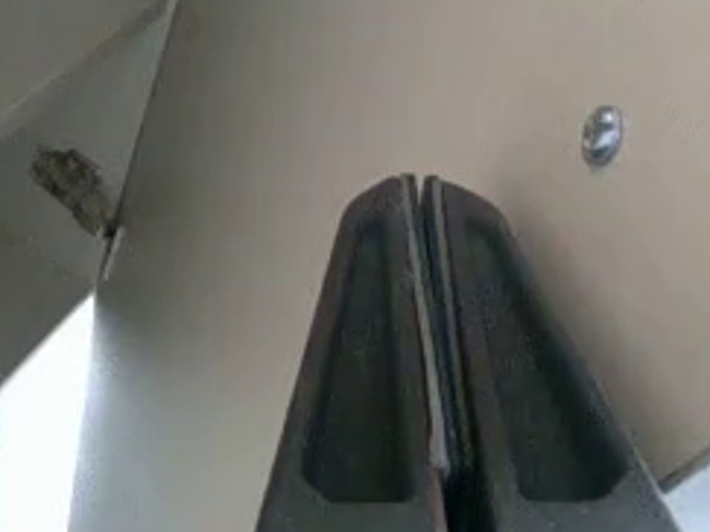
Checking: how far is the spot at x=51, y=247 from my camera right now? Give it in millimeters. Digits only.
681

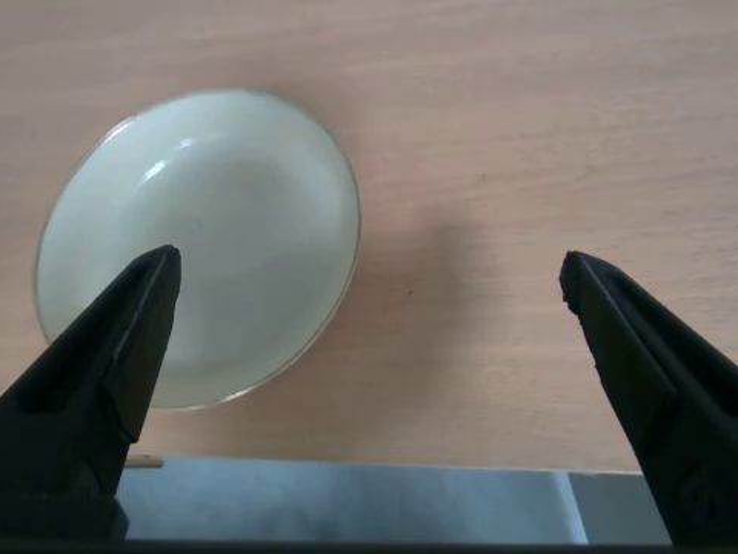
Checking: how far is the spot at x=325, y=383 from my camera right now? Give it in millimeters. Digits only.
218

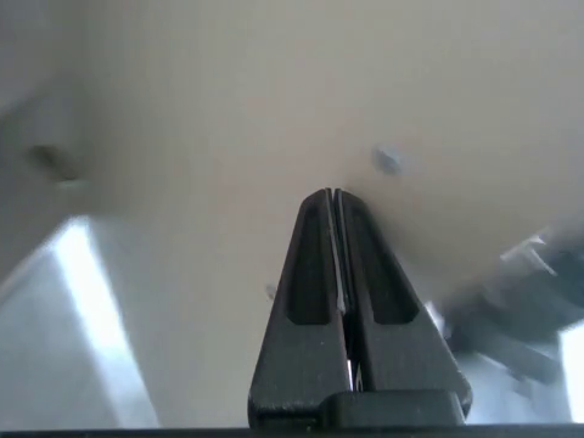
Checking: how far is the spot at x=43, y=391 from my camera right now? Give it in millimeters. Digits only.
626

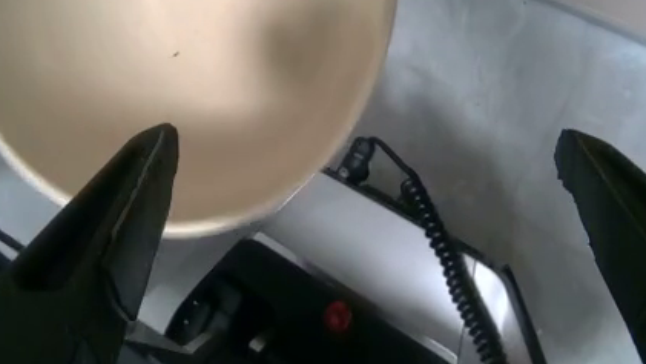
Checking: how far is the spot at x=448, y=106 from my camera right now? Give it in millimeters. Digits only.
715

